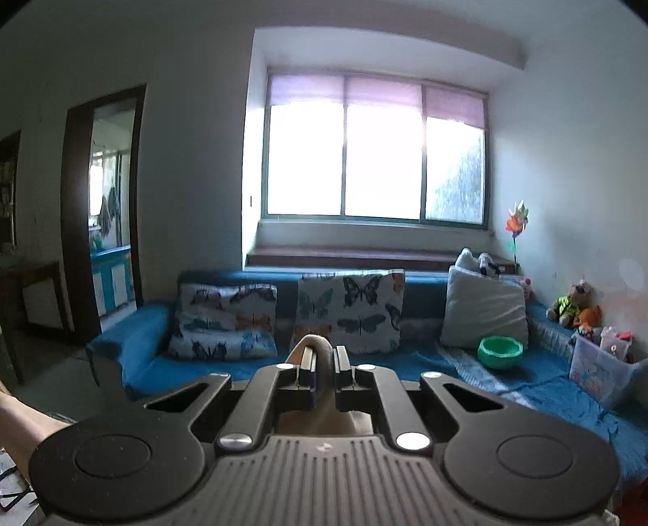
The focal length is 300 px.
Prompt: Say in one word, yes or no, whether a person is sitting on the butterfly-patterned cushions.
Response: No

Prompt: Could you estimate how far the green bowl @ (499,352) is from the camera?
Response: The image puts the green bowl @ (499,352) at a depth of 1.38 meters.

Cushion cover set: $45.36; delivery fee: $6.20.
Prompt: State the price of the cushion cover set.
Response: $45.36

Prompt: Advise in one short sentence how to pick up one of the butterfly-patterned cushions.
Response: Grip it gently by an edge or corner and lift it, since it is soft and will deform.

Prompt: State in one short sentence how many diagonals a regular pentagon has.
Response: A regular pentagon has five diagonals.

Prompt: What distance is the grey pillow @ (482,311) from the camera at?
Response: The grey pillow @ (482,311) appears at a camera distance of 1.61 meters.

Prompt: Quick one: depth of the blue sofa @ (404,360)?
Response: From the lens, the blue sofa @ (404,360) is about 1.47 meters away.

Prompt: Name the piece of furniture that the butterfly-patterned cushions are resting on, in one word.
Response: Sofa

